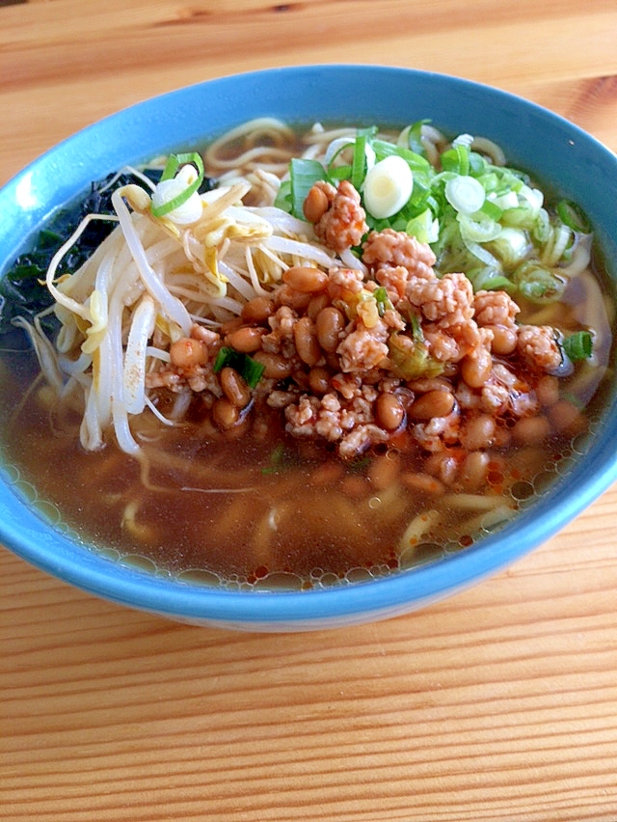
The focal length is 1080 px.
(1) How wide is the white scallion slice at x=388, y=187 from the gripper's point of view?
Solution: 16 millimetres
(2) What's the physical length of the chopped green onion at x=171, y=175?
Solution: 22 millimetres
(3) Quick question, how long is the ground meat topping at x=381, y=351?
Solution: 111 millimetres
